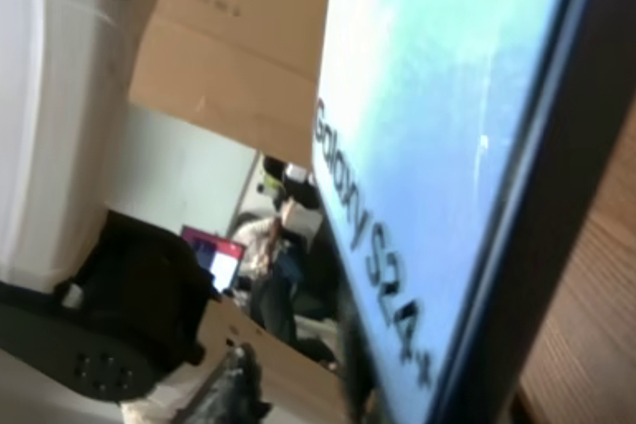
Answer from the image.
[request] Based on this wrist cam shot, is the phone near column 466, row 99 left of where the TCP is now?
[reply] No
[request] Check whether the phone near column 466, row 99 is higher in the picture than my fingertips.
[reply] Yes
